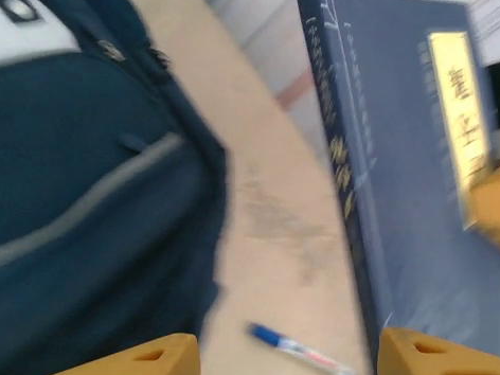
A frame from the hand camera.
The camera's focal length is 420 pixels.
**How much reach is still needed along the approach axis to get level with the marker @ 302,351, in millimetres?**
251 millimetres

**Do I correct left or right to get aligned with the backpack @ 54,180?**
left

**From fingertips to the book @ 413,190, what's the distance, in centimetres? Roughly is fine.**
8 centimetres

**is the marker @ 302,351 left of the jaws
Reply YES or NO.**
NO

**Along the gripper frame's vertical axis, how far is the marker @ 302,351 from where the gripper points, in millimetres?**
260 millimetres down

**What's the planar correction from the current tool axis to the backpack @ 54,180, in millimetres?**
147 millimetres to the left / 31 millimetres down

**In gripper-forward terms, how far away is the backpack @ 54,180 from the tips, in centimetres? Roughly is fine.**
17 centimetres

